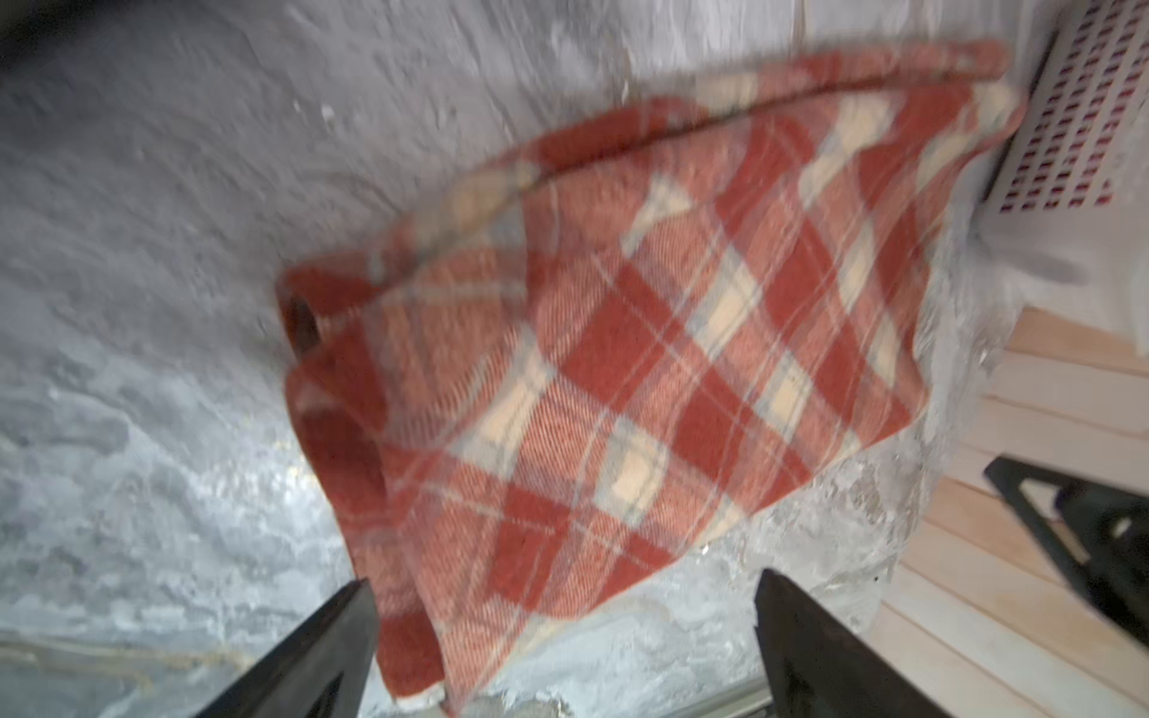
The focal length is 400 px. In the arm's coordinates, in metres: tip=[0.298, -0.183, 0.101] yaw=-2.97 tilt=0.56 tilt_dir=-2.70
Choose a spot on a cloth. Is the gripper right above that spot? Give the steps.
Cloth: at (616, 340)
Where the gripper would land: (483, 479)
Gap right in the picture ≈ 0.065 m
Gap up in the picture ≈ 0.034 m
Picture right, in the arm's axes = (cos(yaw), sin(yaw)) = (cos(-2.97), sin(-2.97)) = (-0.985, -0.171)
Picture up, in the arm's axes = (-sin(yaw), cos(yaw)) = (0.171, -0.985)
Move = gap right * picture right + gap up * picture up = 0.065 * (-0.985, -0.171) + 0.034 * (0.171, -0.985) = (-0.058, -0.045) m
Goal = tip + move = (0.298, -0.183) + (-0.058, -0.045) = (0.240, -0.228) m
Distance to move = sqrt((-0.058)^2 + (-0.045)^2) = 0.073 m
Lined up (within 0.02 m)? 0.073 >= 0.02, so no
